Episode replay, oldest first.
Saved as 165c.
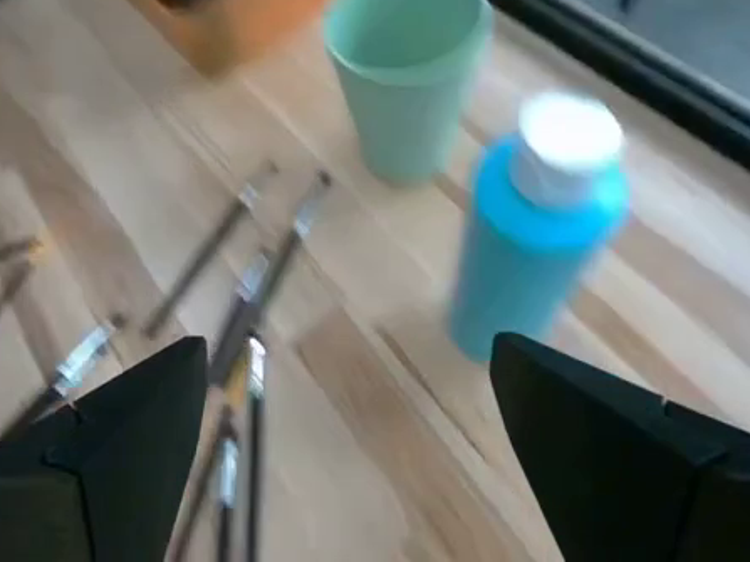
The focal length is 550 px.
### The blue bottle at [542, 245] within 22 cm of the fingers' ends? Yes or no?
Yes.

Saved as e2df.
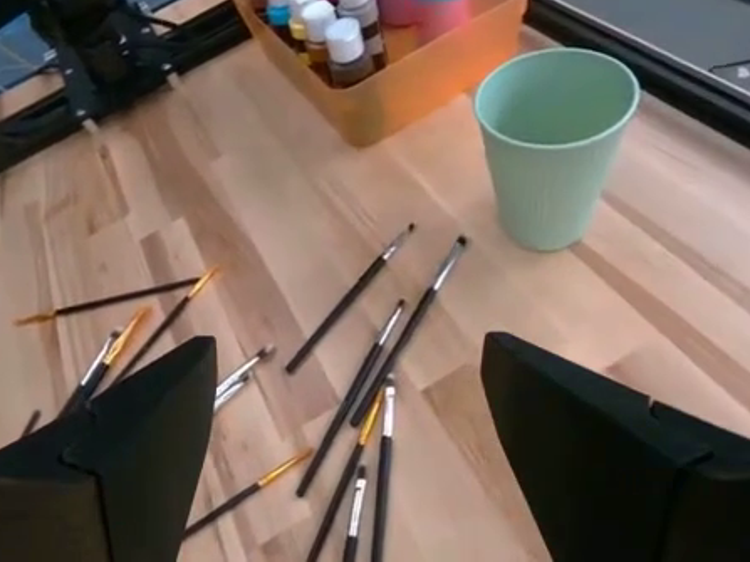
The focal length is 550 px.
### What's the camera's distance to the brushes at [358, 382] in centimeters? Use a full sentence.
The camera is separated from the brushes at [358, 382] by 34.0 cm.

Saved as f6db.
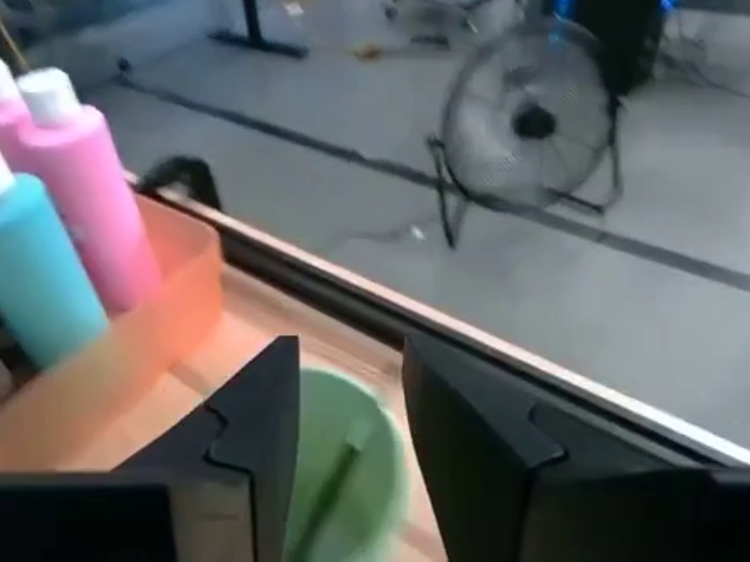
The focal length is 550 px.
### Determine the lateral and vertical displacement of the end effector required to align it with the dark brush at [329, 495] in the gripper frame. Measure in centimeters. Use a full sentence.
To point right at the dark brush at [329, 495], I need to shift 0.1 cm left and 11.7 cm down.

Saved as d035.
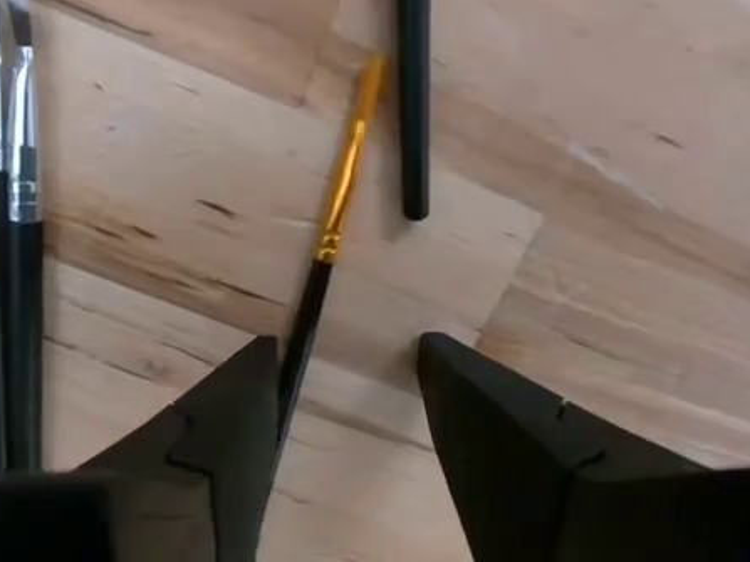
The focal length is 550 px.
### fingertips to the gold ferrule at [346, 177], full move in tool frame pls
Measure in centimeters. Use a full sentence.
In the end effector's own frame, reaching the gold ferrule at [346, 177] takes a move of 0.4 cm left, 3.6 cm up and 0.3 cm back.

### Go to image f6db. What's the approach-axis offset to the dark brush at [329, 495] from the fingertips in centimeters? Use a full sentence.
Measured along the approach axis, the fingertips are short of the dark brush at [329, 495] by 8.3 cm.

